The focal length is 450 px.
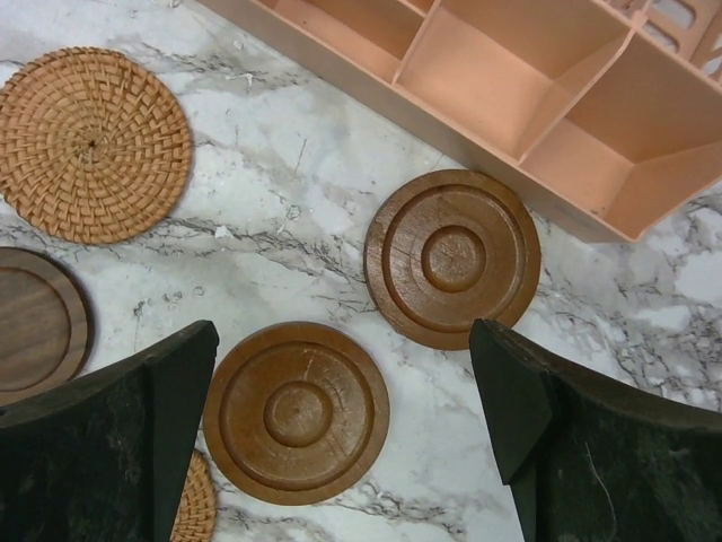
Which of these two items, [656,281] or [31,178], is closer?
[31,178]

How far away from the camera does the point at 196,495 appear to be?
262 millimetres

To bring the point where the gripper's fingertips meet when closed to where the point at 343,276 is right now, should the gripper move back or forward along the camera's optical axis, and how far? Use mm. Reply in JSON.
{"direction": "forward", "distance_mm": 121}

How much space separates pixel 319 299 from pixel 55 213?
0.154 meters

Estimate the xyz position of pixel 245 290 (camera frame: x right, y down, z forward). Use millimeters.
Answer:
(-70, 11, 264)

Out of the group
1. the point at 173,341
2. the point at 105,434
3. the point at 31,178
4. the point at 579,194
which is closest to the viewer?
the point at 105,434

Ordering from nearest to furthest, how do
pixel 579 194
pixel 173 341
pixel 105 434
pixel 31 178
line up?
1. pixel 105 434
2. pixel 173 341
3. pixel 31 178
4. pixel 579 194

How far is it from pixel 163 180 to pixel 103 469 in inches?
7.90

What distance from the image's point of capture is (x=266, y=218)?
0.863 feet

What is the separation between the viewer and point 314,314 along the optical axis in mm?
270

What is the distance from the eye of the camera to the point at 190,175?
256 millimetres

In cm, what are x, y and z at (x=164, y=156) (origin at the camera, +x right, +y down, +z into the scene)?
(-11.2, -6.6, 24.9)

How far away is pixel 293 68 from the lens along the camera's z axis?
0.854 feet

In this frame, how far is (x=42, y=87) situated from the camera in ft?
0.788

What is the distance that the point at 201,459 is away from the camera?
0.262 m

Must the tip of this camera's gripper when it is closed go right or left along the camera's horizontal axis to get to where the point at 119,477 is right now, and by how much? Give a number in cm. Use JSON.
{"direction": "left", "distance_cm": 4.2}

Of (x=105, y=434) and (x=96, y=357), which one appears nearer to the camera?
(x=105, y=434)

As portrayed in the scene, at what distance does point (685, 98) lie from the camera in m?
0.212

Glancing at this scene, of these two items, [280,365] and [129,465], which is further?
[280,365]

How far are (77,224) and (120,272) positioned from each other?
0.034 meters

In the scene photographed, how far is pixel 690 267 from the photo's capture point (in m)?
0.299

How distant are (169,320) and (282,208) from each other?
93 mm

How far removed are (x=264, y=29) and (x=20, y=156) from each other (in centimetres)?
15.0

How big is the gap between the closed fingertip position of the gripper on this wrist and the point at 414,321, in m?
0.127

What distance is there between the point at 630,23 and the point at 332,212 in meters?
0.171

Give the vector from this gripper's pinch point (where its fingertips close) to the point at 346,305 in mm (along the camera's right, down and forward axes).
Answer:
(-3, 2, 123)

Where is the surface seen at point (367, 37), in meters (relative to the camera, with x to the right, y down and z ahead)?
(0.002, -0.133, 0.250)
